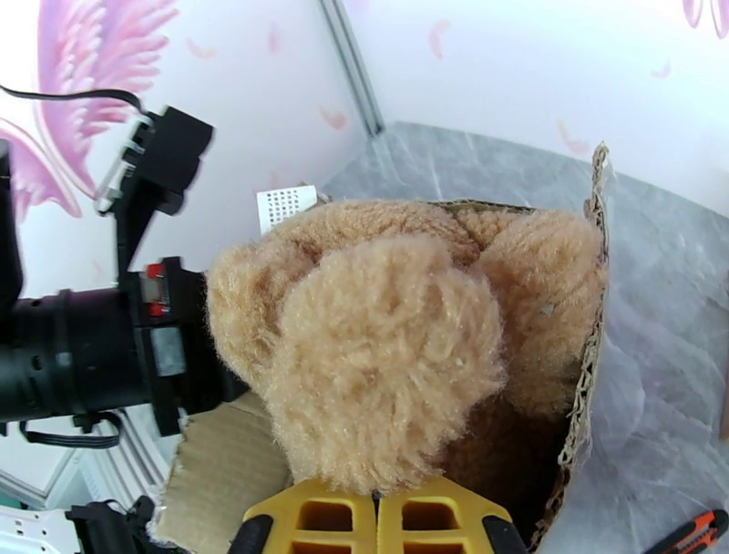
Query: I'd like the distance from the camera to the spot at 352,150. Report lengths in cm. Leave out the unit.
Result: 74.5
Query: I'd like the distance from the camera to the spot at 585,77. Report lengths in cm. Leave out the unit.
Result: 40.9
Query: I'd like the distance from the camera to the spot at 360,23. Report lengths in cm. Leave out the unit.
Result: 57.3
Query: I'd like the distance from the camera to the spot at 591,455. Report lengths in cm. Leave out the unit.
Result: 27.7
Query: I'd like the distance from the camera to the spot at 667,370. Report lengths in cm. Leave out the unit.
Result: 29.4
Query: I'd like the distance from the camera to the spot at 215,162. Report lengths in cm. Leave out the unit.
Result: 53.7
